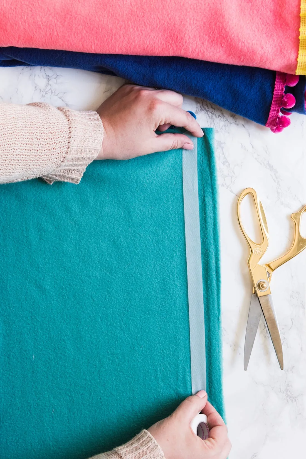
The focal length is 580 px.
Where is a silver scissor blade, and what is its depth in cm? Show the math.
Pixel: (272, 325)
Endpoints: (264, 295), (282, 369)
Apparent size = √((282 - 264)² + (369 - 295)²) = 76 px
Physical size ≈ 9.9 cm
Distance from the camera = focal length × physical size / apparent size = 580 × 9.9 / 76 = 75.6 cm
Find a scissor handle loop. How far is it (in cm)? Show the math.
Pixel: (263, 227)
Endpoints: (249, 188), (258, 261)
Apparent size = √((258 - 249)² + (261 - 188)²) = 74 px
Physical size ≈ 9.8 cm
Distance from the camera = focal length × physical size / apparent size = 580 × 9.8 / 74 = 76.8 cm
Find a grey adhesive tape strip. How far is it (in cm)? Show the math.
Pixel: (193, 266)
Endpoints: (186, 134), (197, 391)
Apparent size = √((197 - 186)² + (391 - 134)²) = 257 px
Physical size ≈ 34.0 cm
Distance from the camera = focal length × physical size / apparent size = 580 × 34.0 / 257 = 76.7 cm
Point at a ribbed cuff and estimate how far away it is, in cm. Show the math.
Pixel: (78, 145)
Endpoints: (65, 181), (91, 111)
Apparent size = √((91 - 65)² + (181 - 111)²) = 75 px
Physical size ≈ 9.2 cm
Distance from the camera = focal length × physical size / apparent size = 580 × 9.2 / 75 = 71.1 cm
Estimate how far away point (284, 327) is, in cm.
80.0
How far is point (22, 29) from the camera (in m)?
0.707
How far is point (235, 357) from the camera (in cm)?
79.3
